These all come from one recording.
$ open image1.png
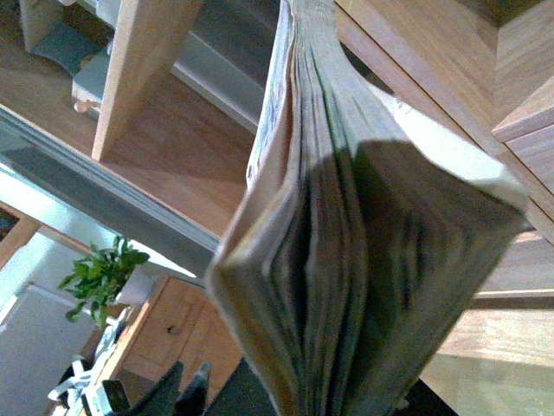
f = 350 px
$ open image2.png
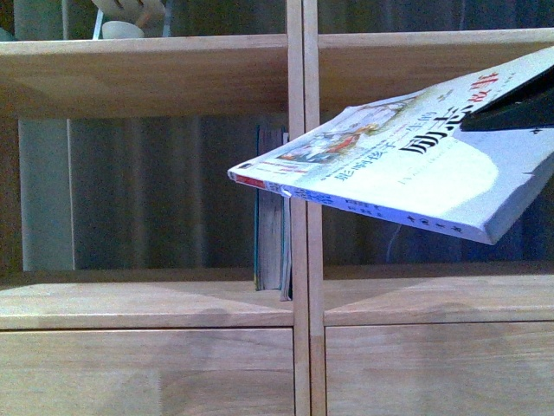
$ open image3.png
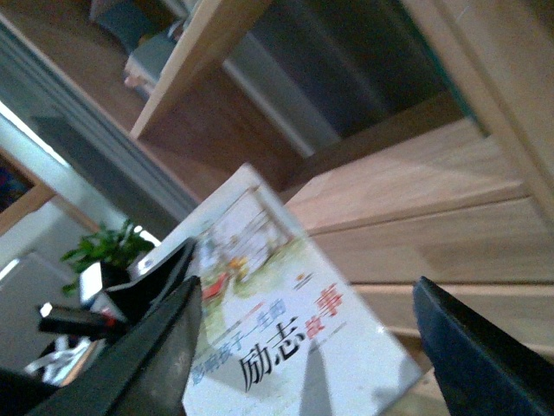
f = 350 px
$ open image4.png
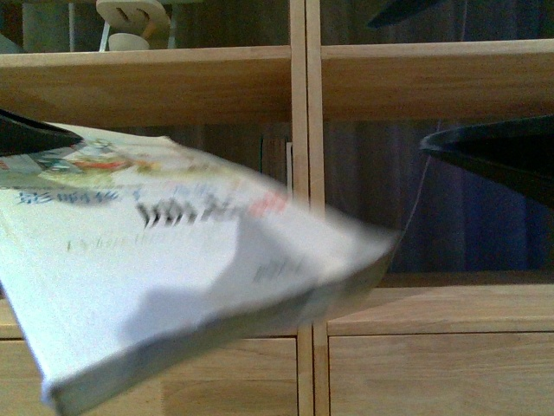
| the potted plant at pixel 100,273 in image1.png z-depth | 1517 millimeters |
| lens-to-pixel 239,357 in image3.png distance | 206 millimeters |
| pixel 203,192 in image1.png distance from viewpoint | 842 millimeters |
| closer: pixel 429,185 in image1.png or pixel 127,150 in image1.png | pixel 429,185 in image1.png |
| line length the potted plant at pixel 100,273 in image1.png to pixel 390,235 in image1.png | 1683 millimeters |
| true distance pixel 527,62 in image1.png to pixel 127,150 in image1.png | 726 millimeters |
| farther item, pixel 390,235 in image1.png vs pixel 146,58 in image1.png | pixel 146,58 in image1.png |
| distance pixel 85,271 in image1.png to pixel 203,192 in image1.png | 1018 millimeters |
